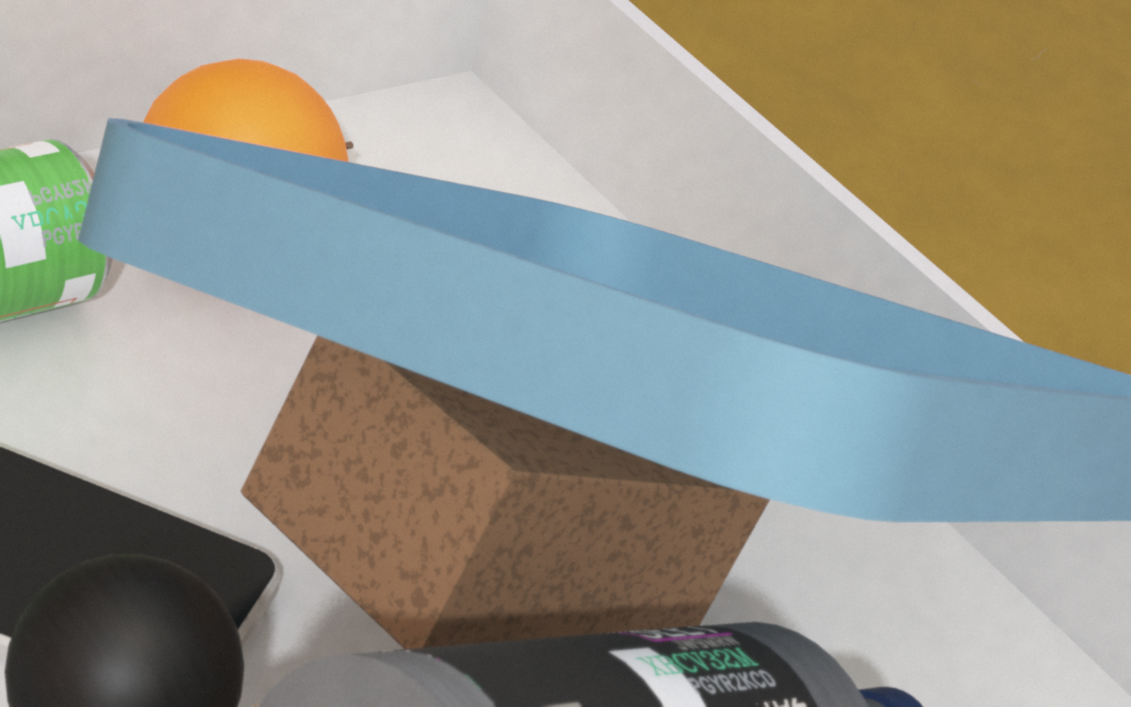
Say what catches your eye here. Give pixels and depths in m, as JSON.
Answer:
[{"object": "box", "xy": [485, 512], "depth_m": 0.549}]

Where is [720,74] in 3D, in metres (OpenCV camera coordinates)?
(0.065, -0.116, 0.987)

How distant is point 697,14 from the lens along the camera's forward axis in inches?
40.26

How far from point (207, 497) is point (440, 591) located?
0.599ft

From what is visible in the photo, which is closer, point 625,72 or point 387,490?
point 387,490

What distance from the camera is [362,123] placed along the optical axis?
895mm

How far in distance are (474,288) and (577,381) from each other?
0.034 metres

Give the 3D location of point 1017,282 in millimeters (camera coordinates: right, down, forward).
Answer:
(174, -27, 915)

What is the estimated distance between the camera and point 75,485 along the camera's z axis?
0.699 metres

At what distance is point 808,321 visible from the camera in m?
0.743

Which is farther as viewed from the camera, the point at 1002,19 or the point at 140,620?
the point at 1002,19

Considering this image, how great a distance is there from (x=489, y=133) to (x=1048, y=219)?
0.231 meters

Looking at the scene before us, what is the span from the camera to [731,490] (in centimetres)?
61.6

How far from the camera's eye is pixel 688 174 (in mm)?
850

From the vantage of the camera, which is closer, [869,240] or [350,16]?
[869,240]

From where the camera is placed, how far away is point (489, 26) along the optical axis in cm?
92.5

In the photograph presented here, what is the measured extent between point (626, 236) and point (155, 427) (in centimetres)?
16.5

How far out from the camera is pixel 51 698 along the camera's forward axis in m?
0.547
